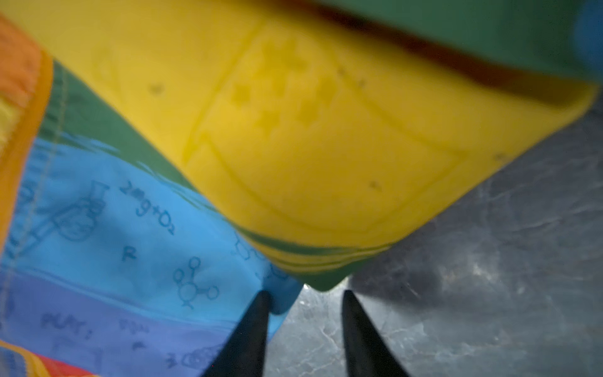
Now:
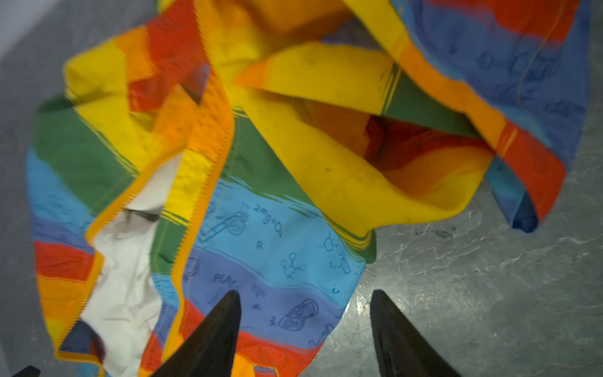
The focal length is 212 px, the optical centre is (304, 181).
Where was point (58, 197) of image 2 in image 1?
out of view
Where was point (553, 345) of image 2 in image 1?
out of view
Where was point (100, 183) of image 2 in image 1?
out of view
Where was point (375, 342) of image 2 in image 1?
on the gripper
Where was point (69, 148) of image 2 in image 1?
out of view
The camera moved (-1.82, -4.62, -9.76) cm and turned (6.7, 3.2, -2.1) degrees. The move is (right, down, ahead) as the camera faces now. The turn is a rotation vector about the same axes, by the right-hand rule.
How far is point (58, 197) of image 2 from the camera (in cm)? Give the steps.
In image 1: out of view, so can't triangulate
Estimated depth ~ 17.6 cm
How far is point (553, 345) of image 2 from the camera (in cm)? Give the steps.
In image 1: out of view, so can't triangulate
Estimated depth ~ 14.9 cm
